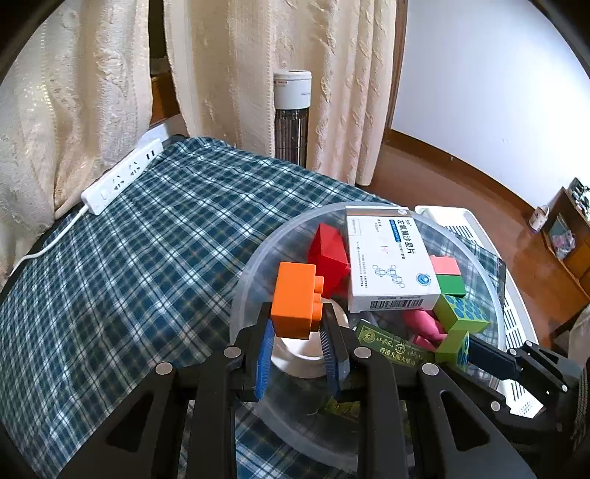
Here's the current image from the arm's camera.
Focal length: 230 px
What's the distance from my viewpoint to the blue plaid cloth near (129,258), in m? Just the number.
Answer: 0.208
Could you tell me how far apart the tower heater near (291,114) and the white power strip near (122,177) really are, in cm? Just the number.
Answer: 42.2
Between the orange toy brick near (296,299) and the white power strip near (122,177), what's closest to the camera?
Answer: orange toy brick
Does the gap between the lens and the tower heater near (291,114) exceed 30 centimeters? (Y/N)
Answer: Y.
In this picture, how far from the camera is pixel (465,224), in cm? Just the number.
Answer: 44.2
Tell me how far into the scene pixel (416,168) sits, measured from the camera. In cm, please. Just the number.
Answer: 184.0
